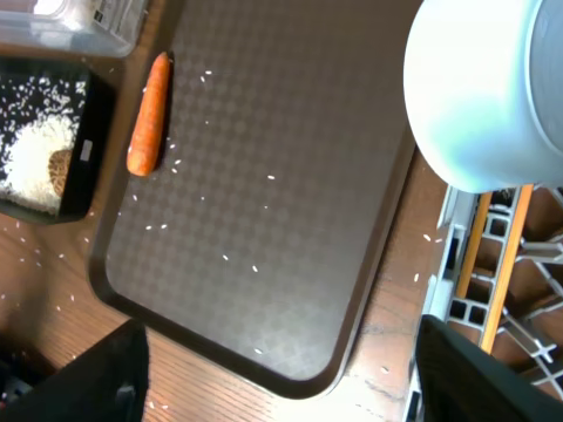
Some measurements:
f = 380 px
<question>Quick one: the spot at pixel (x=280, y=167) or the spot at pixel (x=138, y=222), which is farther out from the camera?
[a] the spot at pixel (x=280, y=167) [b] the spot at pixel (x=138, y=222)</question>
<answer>b</answer>
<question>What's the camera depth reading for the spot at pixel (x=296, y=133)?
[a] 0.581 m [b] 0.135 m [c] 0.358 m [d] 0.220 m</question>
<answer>c</answer>
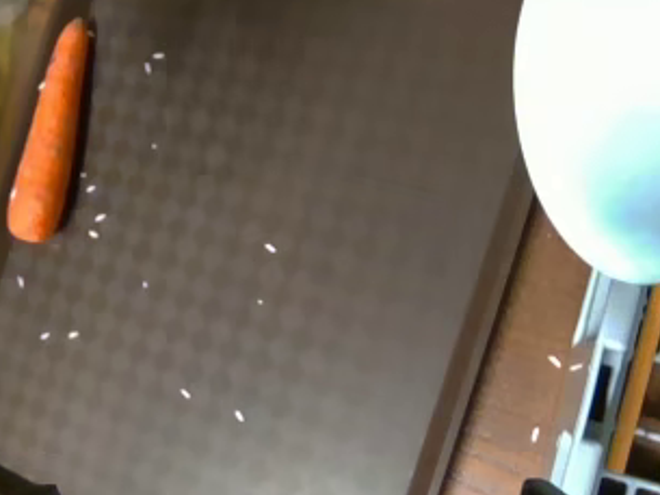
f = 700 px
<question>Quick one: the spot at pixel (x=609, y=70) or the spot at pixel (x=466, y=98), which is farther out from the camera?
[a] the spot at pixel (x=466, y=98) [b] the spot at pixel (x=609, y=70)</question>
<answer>a</answer>
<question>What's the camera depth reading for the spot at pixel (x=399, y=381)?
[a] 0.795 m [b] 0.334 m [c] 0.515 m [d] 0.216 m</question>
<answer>b</answer>
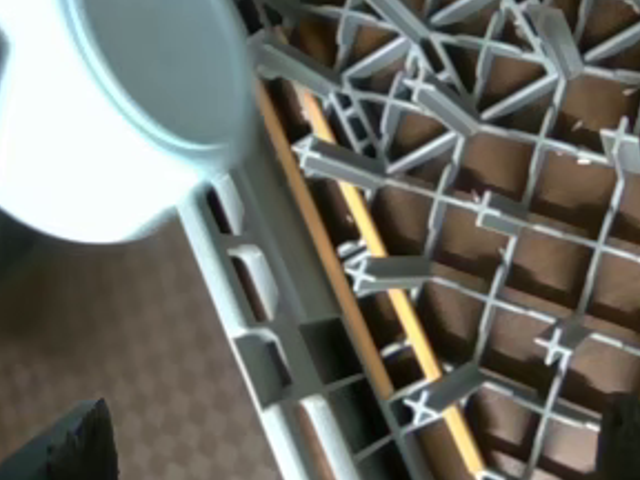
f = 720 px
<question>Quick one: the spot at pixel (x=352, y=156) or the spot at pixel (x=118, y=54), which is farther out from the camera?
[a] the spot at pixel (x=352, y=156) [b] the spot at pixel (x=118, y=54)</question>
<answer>a</answer>
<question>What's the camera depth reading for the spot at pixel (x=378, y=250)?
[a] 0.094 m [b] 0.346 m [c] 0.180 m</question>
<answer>b</answer>
